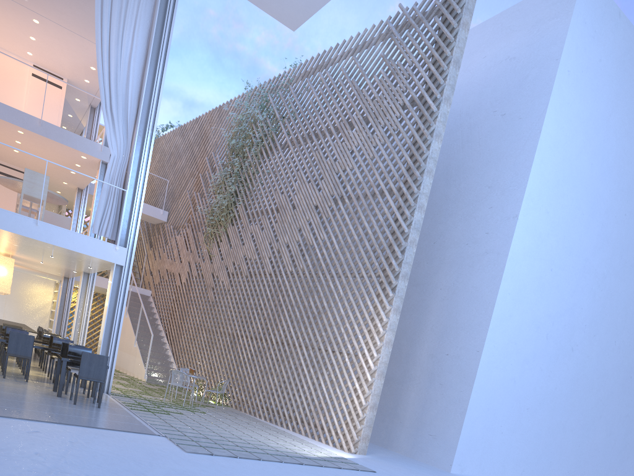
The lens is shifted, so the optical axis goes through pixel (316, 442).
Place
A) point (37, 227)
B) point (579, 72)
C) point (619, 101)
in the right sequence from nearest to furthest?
point (37, 227) → point (579, 72) → point (619, 101)

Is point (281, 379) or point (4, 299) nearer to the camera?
point (281, 379)

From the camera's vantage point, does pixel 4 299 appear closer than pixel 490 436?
No

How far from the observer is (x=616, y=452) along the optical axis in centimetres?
673

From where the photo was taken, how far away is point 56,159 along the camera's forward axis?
6522 mm

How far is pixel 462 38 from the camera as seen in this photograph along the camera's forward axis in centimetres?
438

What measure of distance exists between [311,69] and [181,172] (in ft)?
10.8

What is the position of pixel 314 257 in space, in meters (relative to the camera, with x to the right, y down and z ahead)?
(-0.03, -1.97, 5.42)

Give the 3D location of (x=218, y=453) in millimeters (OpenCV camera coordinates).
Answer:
(-643, 67, 3315)

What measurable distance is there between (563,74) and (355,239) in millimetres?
2321

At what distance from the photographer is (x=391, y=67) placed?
478cm

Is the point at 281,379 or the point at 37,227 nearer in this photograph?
the point at 37,227

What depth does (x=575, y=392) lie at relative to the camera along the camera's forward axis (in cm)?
590

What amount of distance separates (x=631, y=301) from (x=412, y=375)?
2.90 metres

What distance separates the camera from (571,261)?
17.4ft

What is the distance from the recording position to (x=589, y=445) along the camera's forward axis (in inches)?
249

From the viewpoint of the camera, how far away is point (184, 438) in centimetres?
356

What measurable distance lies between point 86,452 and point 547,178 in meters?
4.76

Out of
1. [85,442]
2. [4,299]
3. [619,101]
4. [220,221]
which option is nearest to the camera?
[85,442]

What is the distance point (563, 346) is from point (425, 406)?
1687 mm

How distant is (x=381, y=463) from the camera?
15.1 feet

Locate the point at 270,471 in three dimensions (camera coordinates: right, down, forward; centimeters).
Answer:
(-29, 18, 316)

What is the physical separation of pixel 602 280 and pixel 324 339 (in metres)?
3.22
